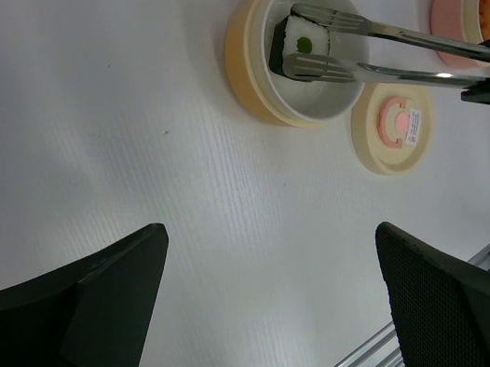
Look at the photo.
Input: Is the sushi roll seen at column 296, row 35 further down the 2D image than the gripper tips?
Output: No
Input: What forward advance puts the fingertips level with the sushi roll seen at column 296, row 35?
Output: ~192 mm
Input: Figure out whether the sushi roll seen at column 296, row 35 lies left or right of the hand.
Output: Right
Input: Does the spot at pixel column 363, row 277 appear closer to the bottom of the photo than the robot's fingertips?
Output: Yes
